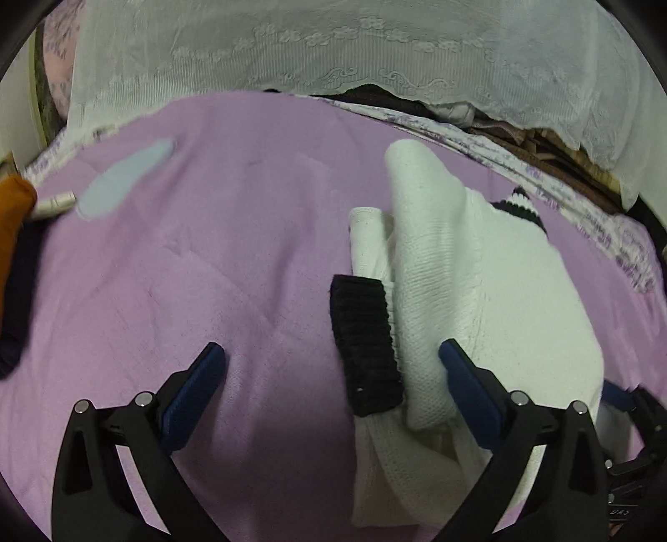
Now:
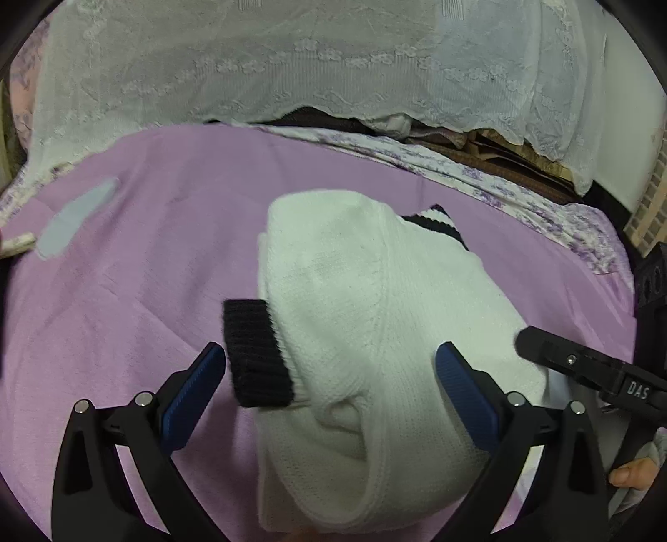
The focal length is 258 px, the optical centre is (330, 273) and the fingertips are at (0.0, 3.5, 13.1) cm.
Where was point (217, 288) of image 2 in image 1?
[308, 263]
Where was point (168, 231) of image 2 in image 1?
[243, 195]
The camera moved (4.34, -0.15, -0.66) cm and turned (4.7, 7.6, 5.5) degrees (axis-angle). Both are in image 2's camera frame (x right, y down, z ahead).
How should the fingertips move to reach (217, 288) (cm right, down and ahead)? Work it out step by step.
In image 1: (308, 263)
Lens distortion: too large to triangulate
Depth by eye ≈ 17.0 cm
Right of the camera ≈ -8.0 cm
Down from the camera ≈ 1.1 cm
Offset = (right, down, depth) − fingertips = (-8.0, 1.1, 17.0) − (0.0, 3.5, 13.1) = (-8.0, -2.4, 3.9) cm
Between the fingers? no
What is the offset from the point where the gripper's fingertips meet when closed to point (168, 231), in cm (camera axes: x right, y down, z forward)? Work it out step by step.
In image 1: (243, 195)
Lens distortion: too large to triangulate
Depth by eye ≈ 20.2 cm
Right of the camera ≈ -15.0 cm
Down from the camera ≈ -3.9 cm
Offset = (right, down, depth) − fingertips = (-15.0, -3.9, 20.2) − (0.0, 3.5, 13.1) = (-15.0, -7.4, 7.1) cm
Between the fingers? no
